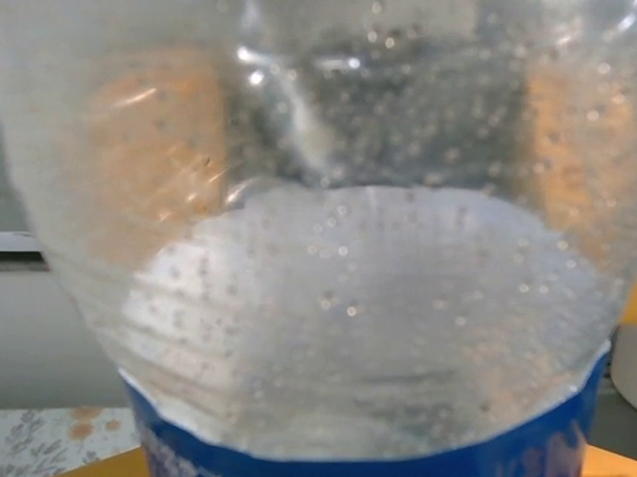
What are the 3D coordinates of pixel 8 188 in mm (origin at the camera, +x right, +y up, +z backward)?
(-412, 66, -721)

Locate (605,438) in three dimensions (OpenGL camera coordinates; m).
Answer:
(0.387, -0.270, -0.683)

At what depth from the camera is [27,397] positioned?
86.2cm

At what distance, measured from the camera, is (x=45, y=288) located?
2.618 feet

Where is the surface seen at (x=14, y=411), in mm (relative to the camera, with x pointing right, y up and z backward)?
(-404, -231, -712)

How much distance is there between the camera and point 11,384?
0.854 m

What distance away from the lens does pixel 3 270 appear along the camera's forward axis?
783 millimetres

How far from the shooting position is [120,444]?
0.663m

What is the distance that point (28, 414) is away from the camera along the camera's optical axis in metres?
0.709

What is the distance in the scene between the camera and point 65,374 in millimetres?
854

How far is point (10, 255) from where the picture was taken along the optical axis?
774 mm

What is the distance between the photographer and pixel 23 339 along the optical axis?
2.721 feet
